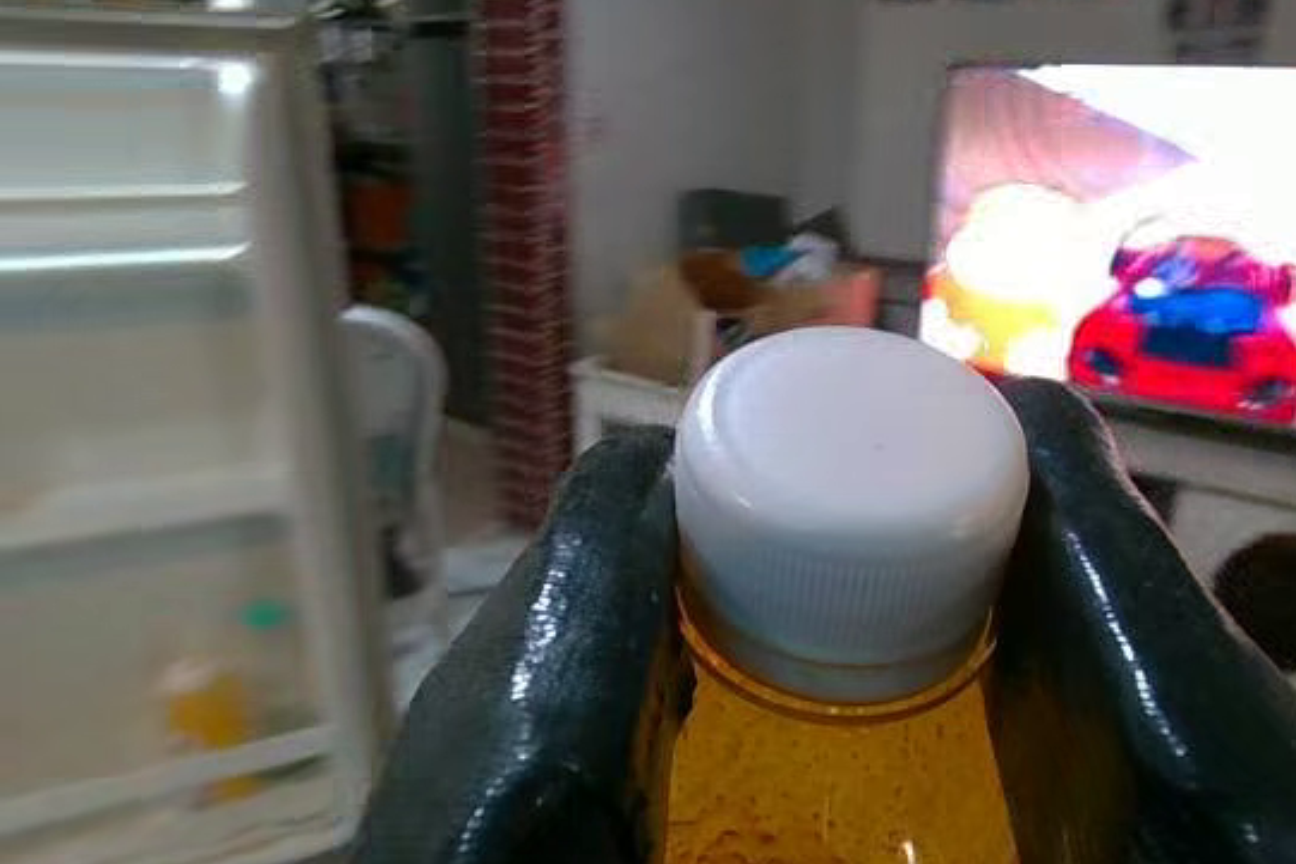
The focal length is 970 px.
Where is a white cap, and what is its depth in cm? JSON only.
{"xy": [846, 463], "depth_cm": 7.2}
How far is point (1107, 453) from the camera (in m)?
0.079
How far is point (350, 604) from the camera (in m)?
0.852
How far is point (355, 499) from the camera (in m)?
0.845
